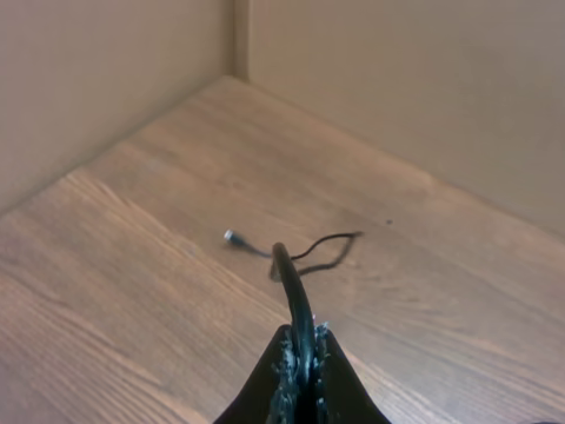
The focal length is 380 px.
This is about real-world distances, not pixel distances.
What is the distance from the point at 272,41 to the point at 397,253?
47.1 cm

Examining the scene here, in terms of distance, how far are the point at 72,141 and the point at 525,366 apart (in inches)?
29.27

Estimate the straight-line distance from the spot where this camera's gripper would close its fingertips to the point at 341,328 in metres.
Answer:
0.430

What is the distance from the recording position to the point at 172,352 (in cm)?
47.5

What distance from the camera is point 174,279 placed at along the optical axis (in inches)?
21.13

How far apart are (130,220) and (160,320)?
17.6 centimetres

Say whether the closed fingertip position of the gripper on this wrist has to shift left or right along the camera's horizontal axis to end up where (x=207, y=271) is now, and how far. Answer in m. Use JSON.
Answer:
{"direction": "left", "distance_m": 0.110}

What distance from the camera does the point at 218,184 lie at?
651 millimetres

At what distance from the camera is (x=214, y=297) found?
1.713ft

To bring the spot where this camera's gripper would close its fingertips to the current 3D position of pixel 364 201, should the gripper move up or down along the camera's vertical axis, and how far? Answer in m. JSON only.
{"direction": "up", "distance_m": 0.051}

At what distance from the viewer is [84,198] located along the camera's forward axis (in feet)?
2.032

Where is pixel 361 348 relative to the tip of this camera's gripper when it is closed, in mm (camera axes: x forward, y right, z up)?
(391, 97, -141)

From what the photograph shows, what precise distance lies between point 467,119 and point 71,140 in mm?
637

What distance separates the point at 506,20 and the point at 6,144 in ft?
2.306

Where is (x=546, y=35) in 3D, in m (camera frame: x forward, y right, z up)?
(0.471, 0.344, 0.230)

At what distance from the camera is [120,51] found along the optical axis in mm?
628

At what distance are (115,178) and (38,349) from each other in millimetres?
282

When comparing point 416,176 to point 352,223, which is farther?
point 416,176

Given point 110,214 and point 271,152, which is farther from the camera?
point 271,152

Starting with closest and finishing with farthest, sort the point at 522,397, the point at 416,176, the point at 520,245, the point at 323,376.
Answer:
the point at 323,376
the point at 522,397
the point at 520,245
the point at 416,176

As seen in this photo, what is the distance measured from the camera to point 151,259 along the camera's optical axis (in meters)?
0.555

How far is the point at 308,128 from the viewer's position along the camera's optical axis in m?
0.756

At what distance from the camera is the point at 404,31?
0.580m

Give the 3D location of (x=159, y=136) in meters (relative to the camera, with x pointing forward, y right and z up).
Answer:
(0.720, -0.225, 0.139)

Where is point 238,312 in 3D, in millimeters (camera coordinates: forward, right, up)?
(510, -57, -133)

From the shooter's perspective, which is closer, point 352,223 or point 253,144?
point 352,223

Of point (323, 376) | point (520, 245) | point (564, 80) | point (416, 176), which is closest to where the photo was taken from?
point (323, 376)
